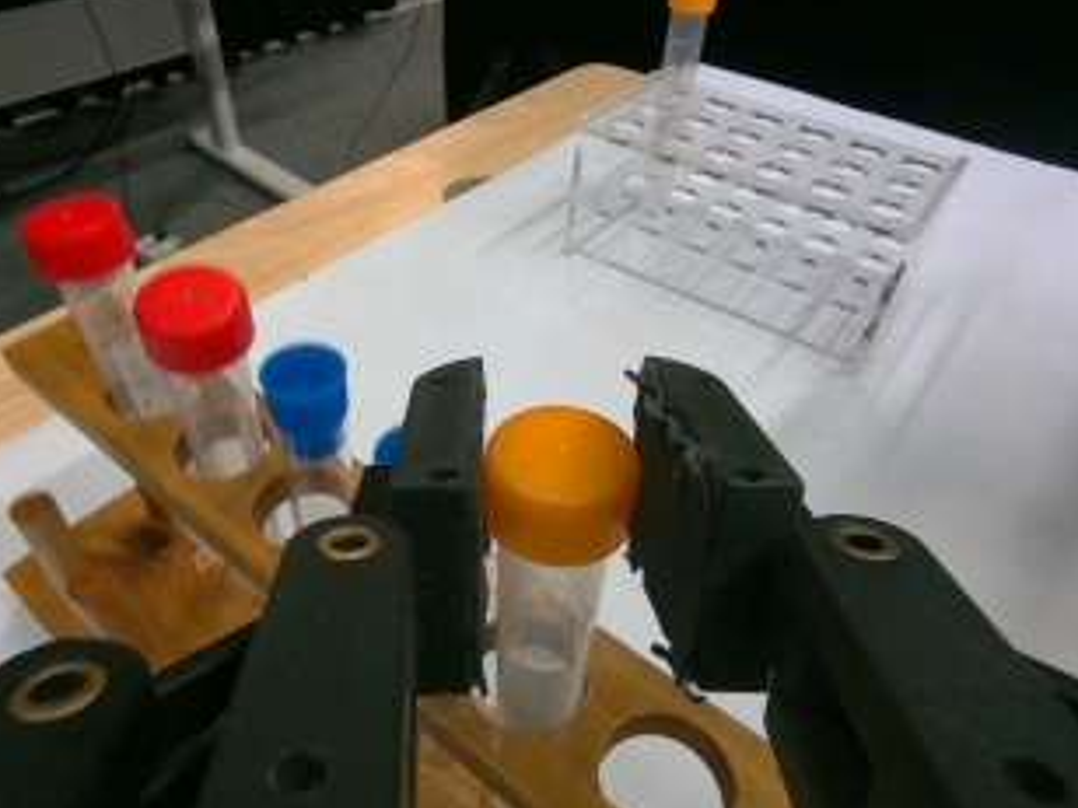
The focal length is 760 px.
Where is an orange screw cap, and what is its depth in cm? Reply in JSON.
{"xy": [561, 480], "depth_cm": 8.8}
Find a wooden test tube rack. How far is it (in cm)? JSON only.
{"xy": [152, 564], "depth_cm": 23.7}
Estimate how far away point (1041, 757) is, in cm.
4.7
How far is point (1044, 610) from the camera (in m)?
0.250
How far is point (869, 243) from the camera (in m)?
0.300
